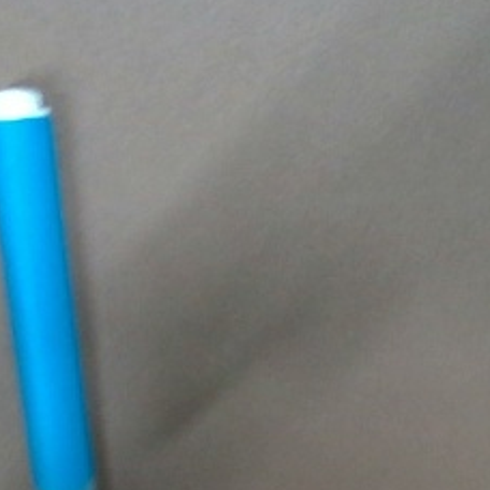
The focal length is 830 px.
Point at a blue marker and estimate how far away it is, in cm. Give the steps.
Location: (18, 130)
Endpoints: (15, 355), (79, 347)
Apparent span = √((79 − 15)² + (355 − 347)²) = 64 px
True span ≈ 1.5 cm
Depth = focal length × true span ÷ apparent span = 830 × 1.5 ÷ 64 = 19.5 cm
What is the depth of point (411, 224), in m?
0.207
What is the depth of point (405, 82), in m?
0.197
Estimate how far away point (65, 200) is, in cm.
20.2
